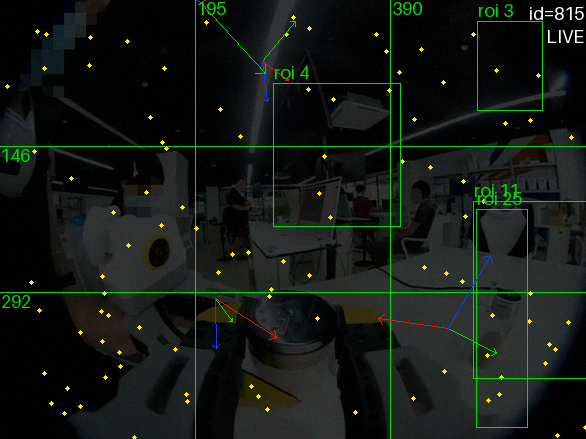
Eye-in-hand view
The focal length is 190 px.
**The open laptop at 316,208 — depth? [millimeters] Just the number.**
853

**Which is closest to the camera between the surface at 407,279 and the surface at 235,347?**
surface at 235,347

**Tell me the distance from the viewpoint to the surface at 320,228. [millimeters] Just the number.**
782

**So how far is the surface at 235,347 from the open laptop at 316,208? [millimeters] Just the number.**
807

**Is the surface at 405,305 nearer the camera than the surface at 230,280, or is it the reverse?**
surface at 405,305

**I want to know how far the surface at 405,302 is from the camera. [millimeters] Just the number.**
410

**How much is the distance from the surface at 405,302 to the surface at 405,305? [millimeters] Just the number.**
16

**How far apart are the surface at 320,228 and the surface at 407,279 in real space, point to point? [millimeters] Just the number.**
400

